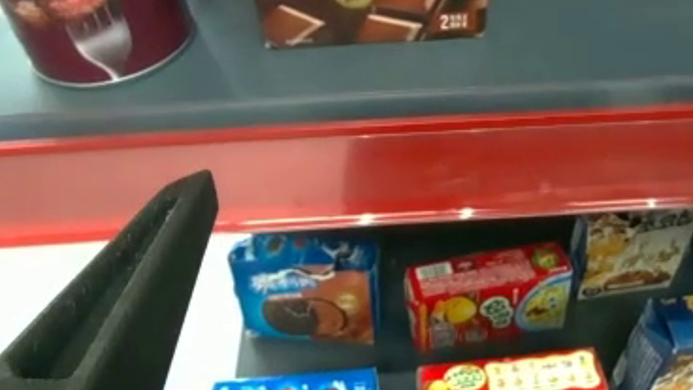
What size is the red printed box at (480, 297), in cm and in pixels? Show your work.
Actual span ≈ 15.0 cm
Edge pixels: (409, 312), (568, 281)
Apparent span = √((568 - 409)² + (312 - 281)²) = 162 px
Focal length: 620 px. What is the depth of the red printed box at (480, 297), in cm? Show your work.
Distance = focal length · actual span / apparent span = 620 · 15.0 / 162 = 57.4 cm
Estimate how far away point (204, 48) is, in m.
0.26
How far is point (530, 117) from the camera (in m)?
0.23
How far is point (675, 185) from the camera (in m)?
0.24
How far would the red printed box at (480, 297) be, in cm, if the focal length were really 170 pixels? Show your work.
Distance = focal length · actual span / apparent span = 170 · 15.0 / 162 = 15.7 cm
